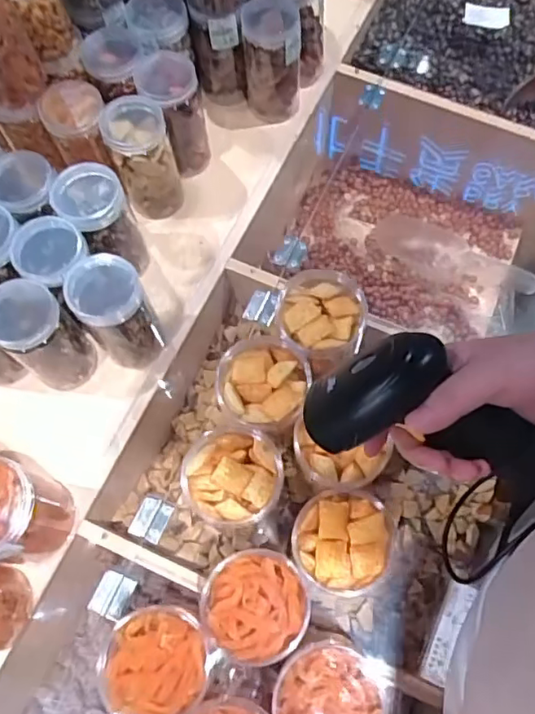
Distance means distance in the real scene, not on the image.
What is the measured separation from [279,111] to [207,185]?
134 mm

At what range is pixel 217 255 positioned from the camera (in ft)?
2.232

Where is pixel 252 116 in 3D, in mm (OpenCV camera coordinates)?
(-19, -308, 767)

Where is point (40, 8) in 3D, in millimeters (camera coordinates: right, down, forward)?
(-221, -340, 602)

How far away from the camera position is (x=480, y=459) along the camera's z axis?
1.167 feet

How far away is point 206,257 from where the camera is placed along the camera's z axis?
2.234 ft

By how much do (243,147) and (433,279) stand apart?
1.038ft

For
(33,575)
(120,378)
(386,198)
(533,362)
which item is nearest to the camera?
(533,362)

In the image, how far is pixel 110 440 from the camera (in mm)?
606

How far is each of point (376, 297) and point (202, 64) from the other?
1.197 ft

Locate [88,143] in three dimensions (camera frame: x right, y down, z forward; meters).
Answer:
(-0.190, -0.226, 0.644)

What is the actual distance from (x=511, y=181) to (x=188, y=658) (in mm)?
2685

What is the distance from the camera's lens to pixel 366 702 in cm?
41.8

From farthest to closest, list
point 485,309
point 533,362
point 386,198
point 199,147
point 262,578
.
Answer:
point 386,198 → point 485,309 → point 199,147 → point 262,578 → point 533,362

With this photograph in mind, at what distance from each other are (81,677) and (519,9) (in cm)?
111.7

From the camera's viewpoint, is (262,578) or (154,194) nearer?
(262,578)

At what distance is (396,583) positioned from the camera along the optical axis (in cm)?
60.5

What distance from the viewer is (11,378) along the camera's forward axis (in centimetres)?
63.7

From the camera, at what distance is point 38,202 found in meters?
0.595

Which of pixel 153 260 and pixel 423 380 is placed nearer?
pixel 423 380

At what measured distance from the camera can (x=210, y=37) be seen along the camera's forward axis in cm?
68.8

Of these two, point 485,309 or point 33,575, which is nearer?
point 33,575

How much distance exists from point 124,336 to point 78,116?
227 mm
